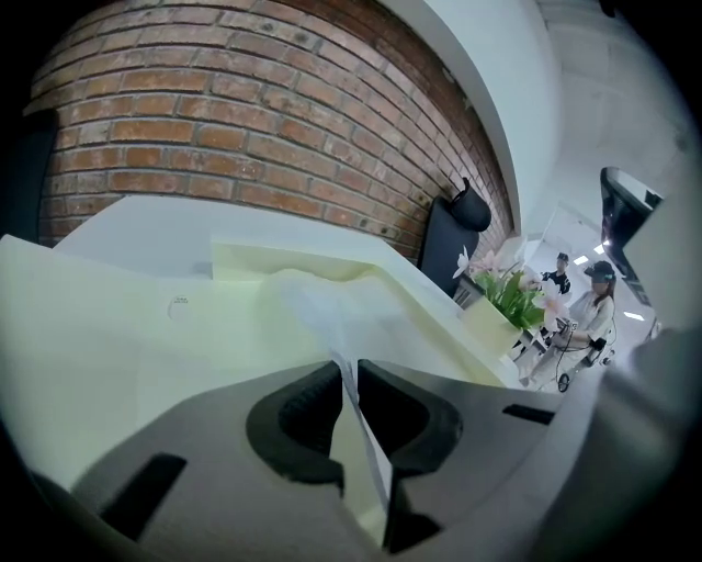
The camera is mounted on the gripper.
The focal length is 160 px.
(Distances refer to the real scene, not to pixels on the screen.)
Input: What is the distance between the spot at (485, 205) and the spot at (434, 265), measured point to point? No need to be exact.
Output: Around 17 in
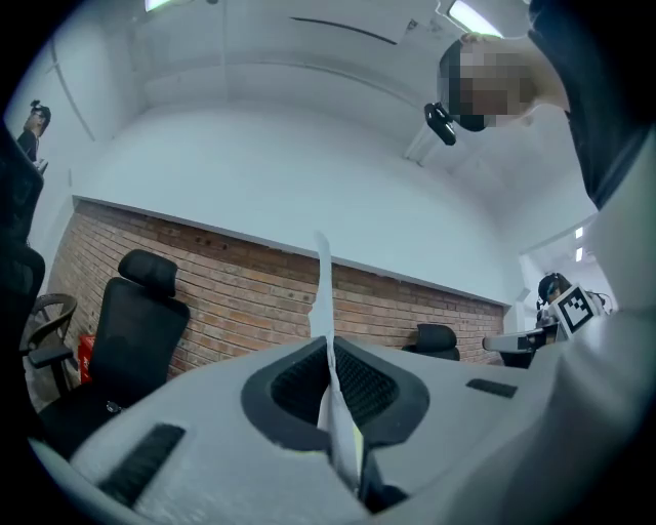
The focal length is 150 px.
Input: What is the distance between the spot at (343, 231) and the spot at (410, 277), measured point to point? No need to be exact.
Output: Around 20 in
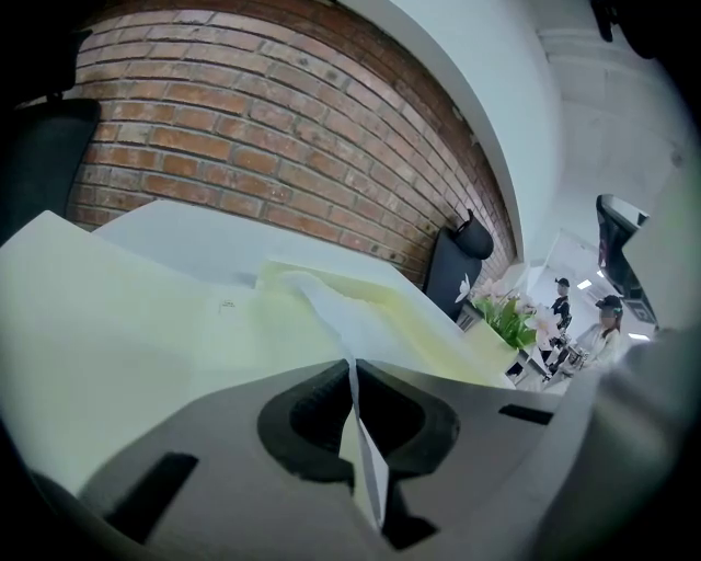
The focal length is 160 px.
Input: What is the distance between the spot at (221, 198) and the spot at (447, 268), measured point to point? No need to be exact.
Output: Around 34 in
